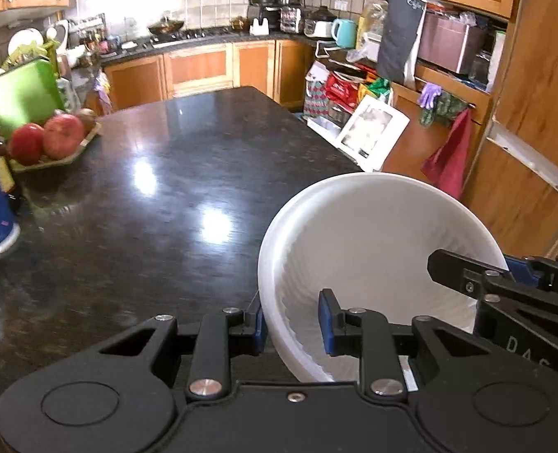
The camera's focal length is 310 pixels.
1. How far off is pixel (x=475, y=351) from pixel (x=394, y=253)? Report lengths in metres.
0.13 m
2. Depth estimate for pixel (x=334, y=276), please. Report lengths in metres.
0.18 m
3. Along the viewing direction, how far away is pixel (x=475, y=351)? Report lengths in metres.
0.07 m
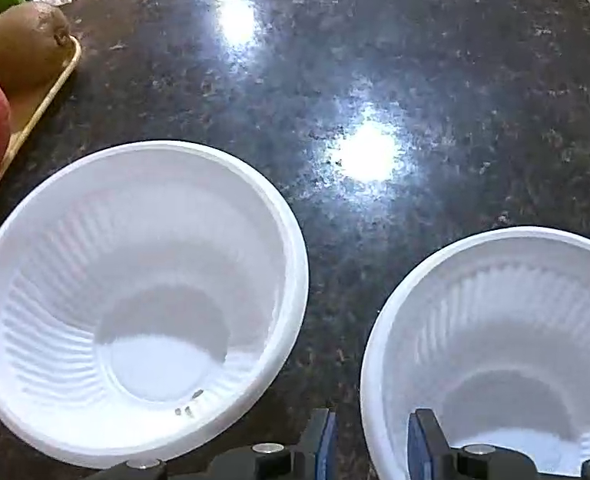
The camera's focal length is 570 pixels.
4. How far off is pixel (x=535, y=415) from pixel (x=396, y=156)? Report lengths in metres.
0.16 m
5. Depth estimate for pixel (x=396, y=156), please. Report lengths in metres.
0.31 m
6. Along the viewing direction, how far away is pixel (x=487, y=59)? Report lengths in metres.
0.35 m
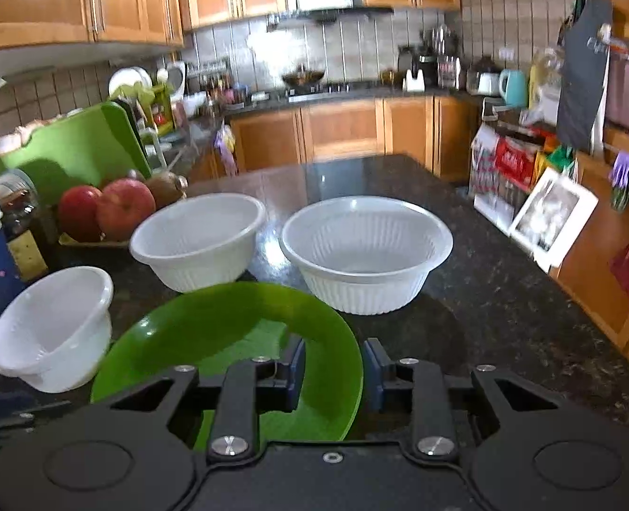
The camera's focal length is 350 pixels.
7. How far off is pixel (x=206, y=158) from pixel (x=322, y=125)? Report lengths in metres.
1.19 m
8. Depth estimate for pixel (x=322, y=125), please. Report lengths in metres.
2.50 m
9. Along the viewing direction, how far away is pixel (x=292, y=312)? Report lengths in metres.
0.27 m
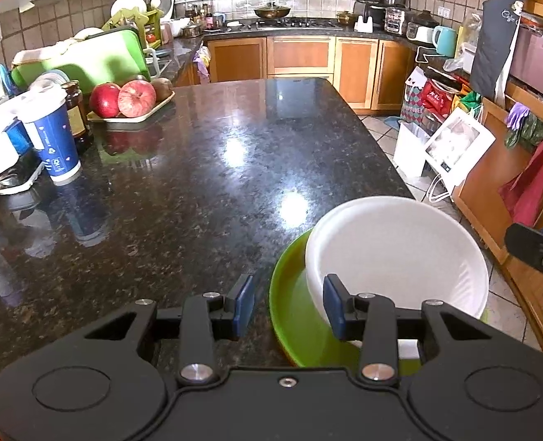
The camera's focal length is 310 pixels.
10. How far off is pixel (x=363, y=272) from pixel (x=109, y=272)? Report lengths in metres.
0.26 m
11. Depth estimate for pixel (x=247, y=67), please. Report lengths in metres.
2.53 m
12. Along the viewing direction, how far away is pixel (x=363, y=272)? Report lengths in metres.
0.23 m
